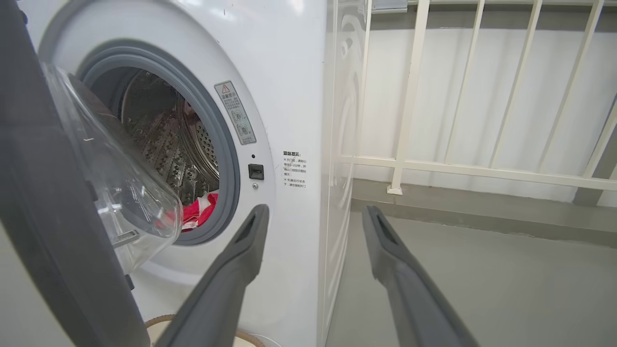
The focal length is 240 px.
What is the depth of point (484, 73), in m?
1.021
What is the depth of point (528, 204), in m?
1.117
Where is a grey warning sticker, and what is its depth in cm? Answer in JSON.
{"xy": [225, 89], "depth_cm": 30.5}
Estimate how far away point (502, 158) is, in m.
1.103
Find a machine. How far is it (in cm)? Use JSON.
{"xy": [249, 64], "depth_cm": 26.5}
